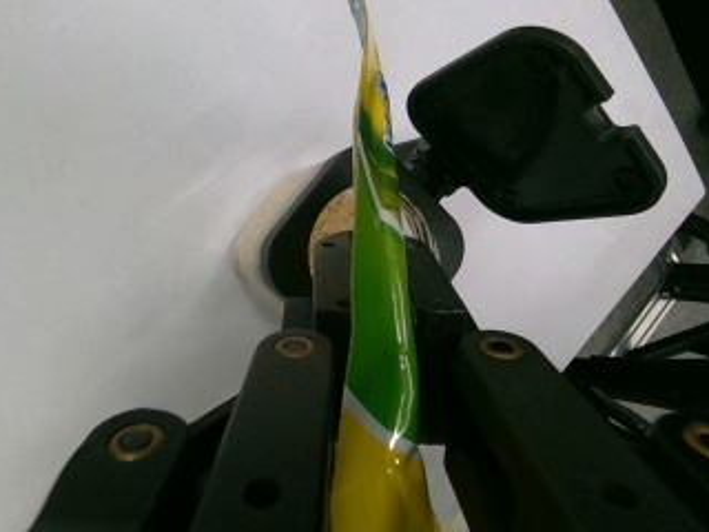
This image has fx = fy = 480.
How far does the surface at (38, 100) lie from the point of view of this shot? 21.1 centimetres
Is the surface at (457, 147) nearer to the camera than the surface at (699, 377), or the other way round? the surface at (457, 147)
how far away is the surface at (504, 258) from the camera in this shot 33.0 centimetres
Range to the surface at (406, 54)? 29.1 centimetres
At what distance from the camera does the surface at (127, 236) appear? 23.0 centimetres
